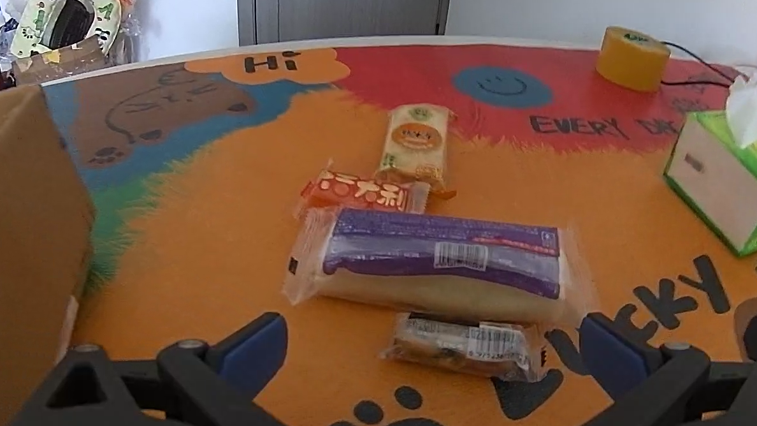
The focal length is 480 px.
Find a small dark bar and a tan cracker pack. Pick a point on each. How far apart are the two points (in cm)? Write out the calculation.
Small dark bar: pixel (463, 346), depth ≈ 18.2 cm
Tan cracker pack: pixel (418, 146), depth ≈ 28.0 cm
Difference across the image ≈ 9.3 cm
Depth difference = 28.0 - 18.2 = 9.8 cm
Distance = √(difference across the image² + depth difference²) = √(9.3² + 9.8²) = 13.5 cm
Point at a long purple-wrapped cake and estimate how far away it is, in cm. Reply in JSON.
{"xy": [441, 266], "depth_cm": 19.4}
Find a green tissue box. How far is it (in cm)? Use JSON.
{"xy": [753, 187], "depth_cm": 25.0}
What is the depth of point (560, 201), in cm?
29.3
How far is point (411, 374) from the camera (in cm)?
18.8
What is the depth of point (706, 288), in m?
0.246
